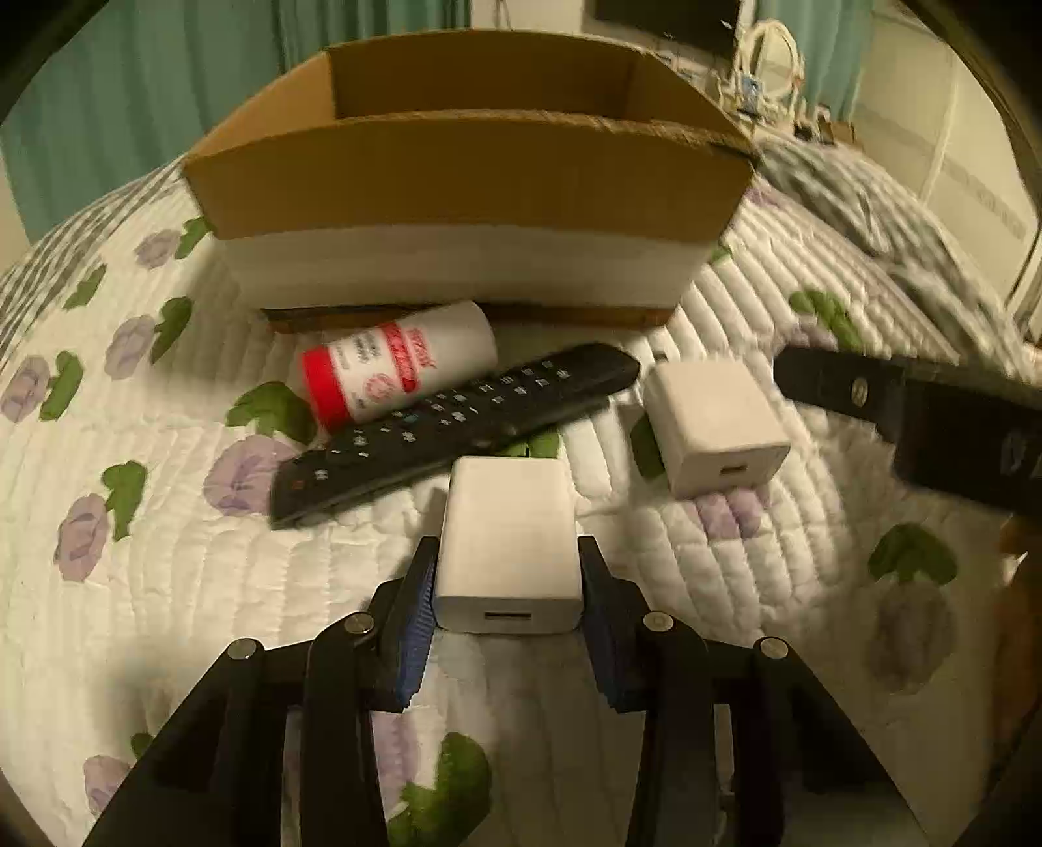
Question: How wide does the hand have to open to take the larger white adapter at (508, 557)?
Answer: 37 millimetres

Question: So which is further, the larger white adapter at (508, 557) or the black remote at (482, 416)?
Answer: The black remote

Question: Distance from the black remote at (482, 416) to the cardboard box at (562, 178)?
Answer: 89 millimetres

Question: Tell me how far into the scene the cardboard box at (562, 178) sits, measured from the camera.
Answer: 111 millimetres

